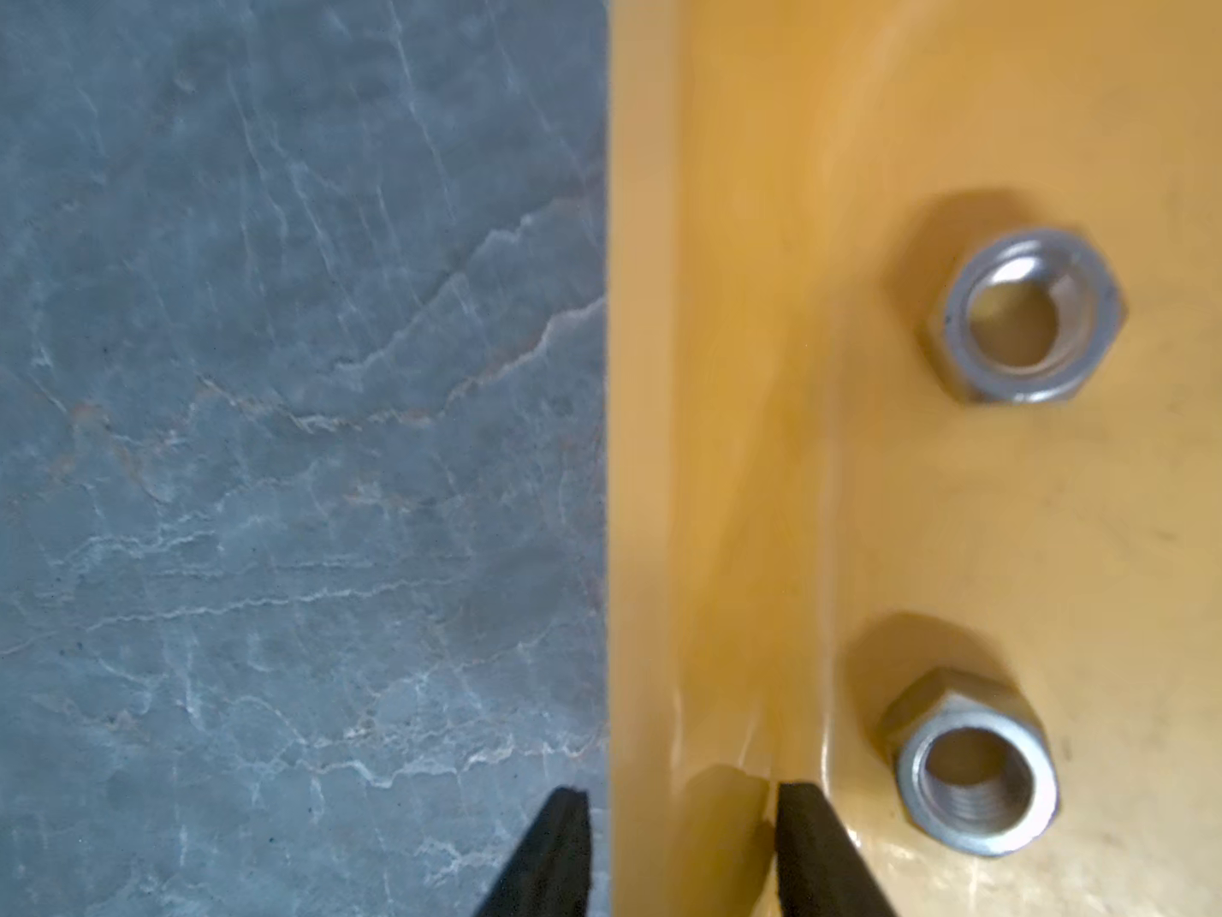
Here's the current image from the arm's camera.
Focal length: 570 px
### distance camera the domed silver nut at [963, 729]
10.1 cm

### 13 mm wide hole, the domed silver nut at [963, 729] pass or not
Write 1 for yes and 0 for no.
0

